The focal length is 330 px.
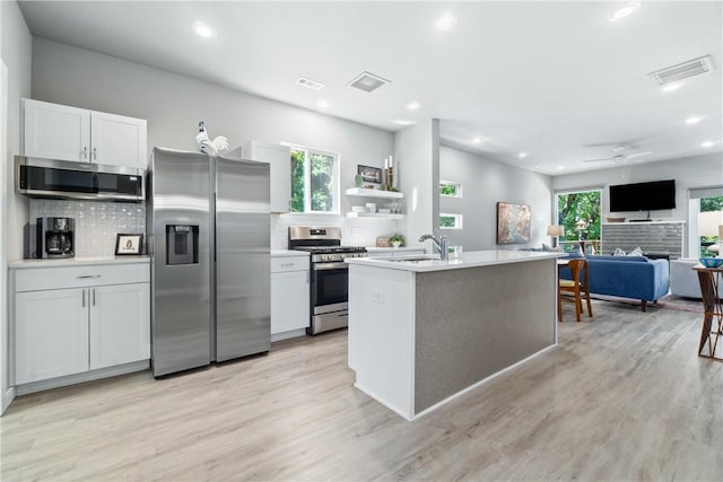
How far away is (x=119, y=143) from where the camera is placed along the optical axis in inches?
115

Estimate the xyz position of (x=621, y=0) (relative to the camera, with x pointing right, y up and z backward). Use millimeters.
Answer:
(1955, 1807, -2451)

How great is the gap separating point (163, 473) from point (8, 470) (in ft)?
2.55

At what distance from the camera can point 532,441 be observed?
5.97 feet

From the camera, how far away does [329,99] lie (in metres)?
4.19

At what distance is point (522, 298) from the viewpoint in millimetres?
2922

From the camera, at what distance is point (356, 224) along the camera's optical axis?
504cm

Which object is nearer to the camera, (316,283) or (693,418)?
(693,418)

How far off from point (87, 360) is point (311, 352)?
1788mm

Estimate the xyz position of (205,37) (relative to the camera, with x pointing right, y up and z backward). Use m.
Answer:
(-1.38, 1.79, -2.88)

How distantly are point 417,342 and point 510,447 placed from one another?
2.36ft

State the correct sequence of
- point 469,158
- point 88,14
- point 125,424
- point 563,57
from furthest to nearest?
point 469,158 → point 563,57 → point 88,14 → point 125,424

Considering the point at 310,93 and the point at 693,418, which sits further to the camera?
the point at 310,93

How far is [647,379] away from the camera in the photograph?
2.61 metres

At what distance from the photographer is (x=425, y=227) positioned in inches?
198

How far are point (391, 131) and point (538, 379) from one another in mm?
4225

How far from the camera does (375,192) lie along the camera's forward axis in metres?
4.92

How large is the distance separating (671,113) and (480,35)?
3864 mm

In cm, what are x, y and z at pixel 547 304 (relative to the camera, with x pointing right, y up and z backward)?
(188, -64, -329)

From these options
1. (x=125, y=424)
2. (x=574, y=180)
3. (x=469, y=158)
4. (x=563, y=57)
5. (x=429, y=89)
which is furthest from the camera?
(x=574, y=180)

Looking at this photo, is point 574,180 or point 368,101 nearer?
point 368,101

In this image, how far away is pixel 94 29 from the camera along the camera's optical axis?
9.13 ft

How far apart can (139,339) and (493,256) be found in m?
3.09
